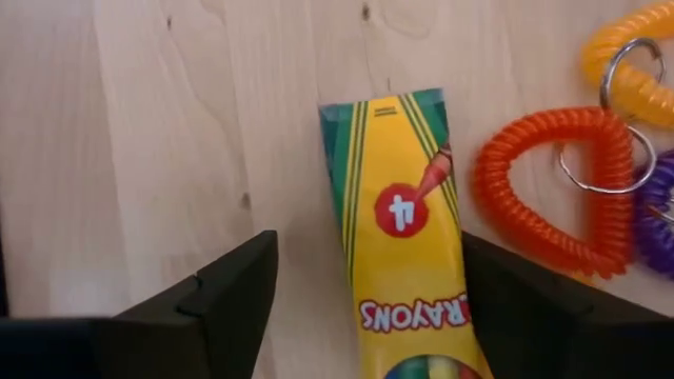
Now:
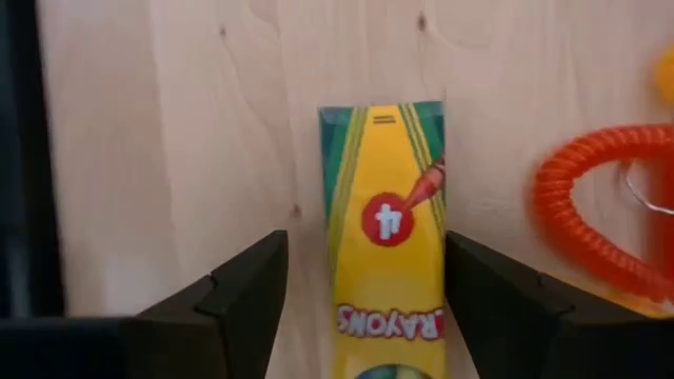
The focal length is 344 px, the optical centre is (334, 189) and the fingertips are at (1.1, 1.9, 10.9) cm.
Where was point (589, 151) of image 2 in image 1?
[524, 133]
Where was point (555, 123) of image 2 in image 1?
[494, 108]
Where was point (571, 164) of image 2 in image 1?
[508, 146]
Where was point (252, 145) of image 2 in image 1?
[201, 140]
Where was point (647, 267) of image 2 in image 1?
[578, 243]
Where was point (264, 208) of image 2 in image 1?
[214, 201]
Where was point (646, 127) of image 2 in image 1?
[575, 111]
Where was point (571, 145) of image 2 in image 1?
[508, 128]
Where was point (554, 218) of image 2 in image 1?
[494, 198]
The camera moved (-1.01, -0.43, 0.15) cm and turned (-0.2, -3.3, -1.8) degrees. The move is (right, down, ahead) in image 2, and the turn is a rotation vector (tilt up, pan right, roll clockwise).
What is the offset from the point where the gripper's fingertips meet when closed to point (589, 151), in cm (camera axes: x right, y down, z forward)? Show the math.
In image 1: (524, 133)
Lens distortion: small
Without the rotation = (524, 133) rotated by (0.2, 3.3, 1.8) degrees = (553, 136)
Parallax in x = 553 - 589 = -36 px
Pixels from centre = 553 - 334 = 219 px
Depth = (focal length · move right - pixels from centre · move ahead) / parallax = (344 · (-1.01) - 219 · 0.15) / (-36) = (-347.44 - 32.85) / (-36) = -380.29 / (-36) = 10.6 cm
Right of the camera = (x - centre x) · depth / focal length = (589 - 334) · 10.6 / 344 = 7.9 cm
Down from the camera = (y - centre y) · depth / focal length = (151 - 189) · 10.6 / 344 = -1.2 cm
From the fingertips = (right, down, depth) - fingertips = (7.9, -1.2, 10.6) - (1.1, 1.9, 10.9) = (6.8, -3.1, -0.3) cm
Is that point where the fingertips would close? no
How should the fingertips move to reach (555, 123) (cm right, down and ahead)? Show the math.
In image 1: (494, 108)
Lens distortion: small
Without the rotation = (494, 108) rotated by (0.2, 3.3, 1.8) degrees = (522, 110)
Parallax in x = 522 - 555 = -33 px
Pixels from centre = 522 - 334 = 188 px
Depth = (focal length · move right - pixels from centre · move ahead) / parallax = (344 · (-1.01) - 188 · 0.15) / (-33) = (-347.44 - 28.2) / (-33) = -375.64 / (-33) = 11.4 cm
Right of the camera = (x - centre x) · depth / focal length = (555 - 334) · 11.4 / 344 = 7.3 cm
Down from the camera = (y - centre y) · depth / focal length = (123 - 189) · 11.4 / 344 = -2.2 cm
From the fingertips = (right, down, depth) - fingertips = (7.3, -2.2, 11.4) - (1.1, 1.9, 10.9) = (6.2, -4.1, 0.5) cm
Is that point where the fingertips would close? no
